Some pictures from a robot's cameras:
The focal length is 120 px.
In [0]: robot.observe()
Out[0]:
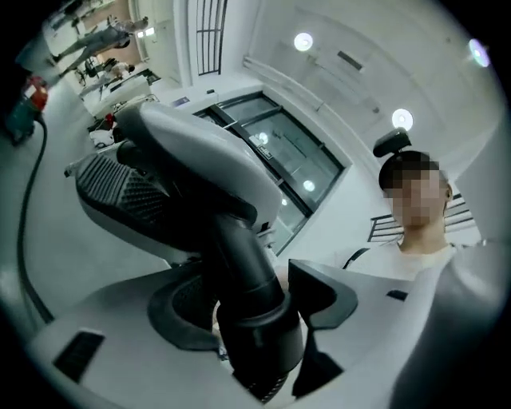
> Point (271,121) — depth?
About 3.0m.
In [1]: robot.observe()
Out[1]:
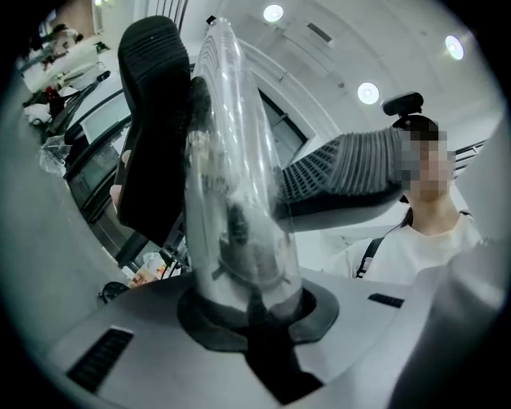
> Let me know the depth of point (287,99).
About 2.7m.
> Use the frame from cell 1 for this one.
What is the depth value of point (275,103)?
About 2.8m.
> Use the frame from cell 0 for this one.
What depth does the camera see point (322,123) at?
About 2.8m.
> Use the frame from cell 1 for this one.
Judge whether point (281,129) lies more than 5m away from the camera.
No.
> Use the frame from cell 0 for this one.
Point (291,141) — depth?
About 3.0m.
